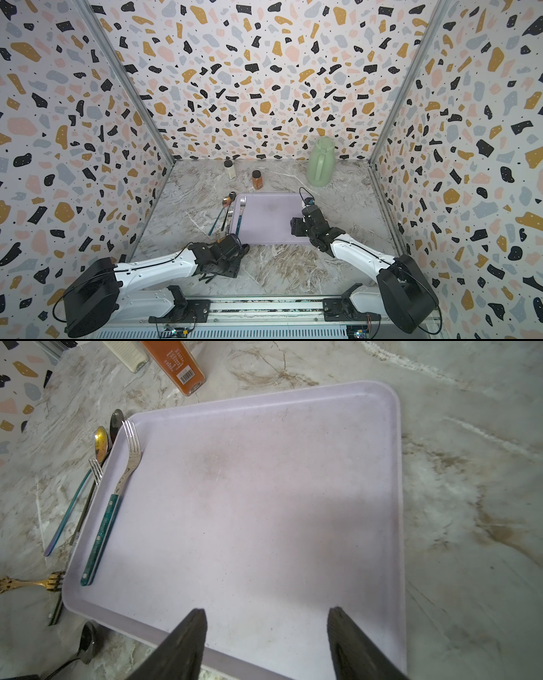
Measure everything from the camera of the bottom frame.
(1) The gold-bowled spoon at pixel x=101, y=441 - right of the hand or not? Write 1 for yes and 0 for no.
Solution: 0
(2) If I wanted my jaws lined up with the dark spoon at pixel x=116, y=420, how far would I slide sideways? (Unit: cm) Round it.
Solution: 25 to the left
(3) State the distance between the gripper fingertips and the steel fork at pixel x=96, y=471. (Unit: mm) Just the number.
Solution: 368
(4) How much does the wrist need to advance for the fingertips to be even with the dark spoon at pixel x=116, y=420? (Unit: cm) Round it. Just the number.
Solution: 27
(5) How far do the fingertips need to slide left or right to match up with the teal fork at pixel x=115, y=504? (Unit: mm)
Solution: 213 to the left
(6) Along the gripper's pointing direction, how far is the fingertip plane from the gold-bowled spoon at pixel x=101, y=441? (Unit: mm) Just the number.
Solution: 255
